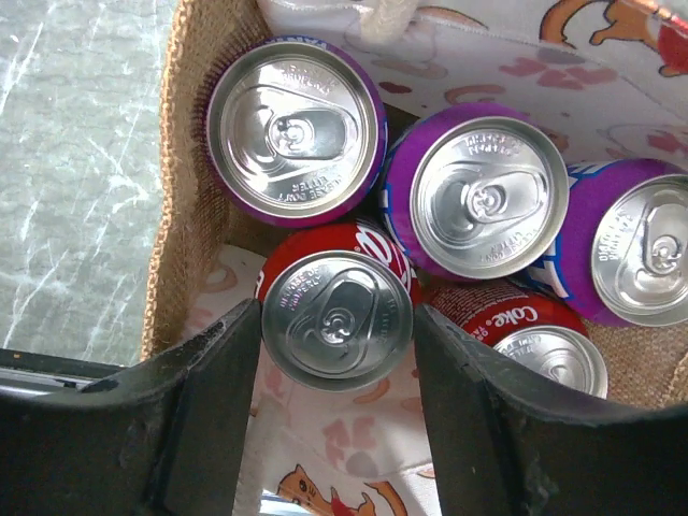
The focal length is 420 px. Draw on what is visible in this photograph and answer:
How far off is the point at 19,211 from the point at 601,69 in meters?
0.30

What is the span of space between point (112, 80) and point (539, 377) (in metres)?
0.26

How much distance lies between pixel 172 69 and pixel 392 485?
17.5 centimetres

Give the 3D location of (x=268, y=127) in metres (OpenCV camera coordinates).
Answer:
(-0.024, -0.042, 0.133)

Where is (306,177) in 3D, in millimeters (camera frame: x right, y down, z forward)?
(-12, -27, 137)

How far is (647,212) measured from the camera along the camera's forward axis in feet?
0.47

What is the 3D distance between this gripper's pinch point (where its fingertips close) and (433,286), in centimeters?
5.2

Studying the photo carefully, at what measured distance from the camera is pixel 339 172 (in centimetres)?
13.7

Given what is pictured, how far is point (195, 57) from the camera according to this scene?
0.342 ft

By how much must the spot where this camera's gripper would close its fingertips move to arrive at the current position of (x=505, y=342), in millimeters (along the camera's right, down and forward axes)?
(58, 11, 4)

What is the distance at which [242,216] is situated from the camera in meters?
0.25

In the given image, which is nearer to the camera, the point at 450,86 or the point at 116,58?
the point at 450,86

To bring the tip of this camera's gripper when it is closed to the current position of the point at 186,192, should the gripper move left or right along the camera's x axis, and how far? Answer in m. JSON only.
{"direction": "left", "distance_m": 0.048}

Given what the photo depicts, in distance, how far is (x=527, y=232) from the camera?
14.1 centimetres

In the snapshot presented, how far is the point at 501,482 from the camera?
7.2 centimetres

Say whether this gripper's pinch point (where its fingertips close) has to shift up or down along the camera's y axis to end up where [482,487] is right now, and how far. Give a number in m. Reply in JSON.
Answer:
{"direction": "down", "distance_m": 0.025}

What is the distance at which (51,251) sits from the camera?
26.0 centimetres

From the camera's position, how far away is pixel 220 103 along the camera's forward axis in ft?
0.42

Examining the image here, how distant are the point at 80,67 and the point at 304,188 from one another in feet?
0.61

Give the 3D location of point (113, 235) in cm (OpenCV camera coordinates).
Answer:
(-14.1, -1.5, 25.8)

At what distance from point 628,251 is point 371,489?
138 mm

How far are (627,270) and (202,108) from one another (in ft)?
0.50

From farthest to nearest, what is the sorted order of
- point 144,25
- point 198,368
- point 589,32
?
point 144,25, point 589,32, point 198,368

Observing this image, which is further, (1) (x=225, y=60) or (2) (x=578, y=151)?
(2) (x=578, y=151)

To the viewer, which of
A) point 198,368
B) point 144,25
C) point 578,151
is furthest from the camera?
point 144,25

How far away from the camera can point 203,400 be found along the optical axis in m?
0.08

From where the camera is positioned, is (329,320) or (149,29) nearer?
(329,320)
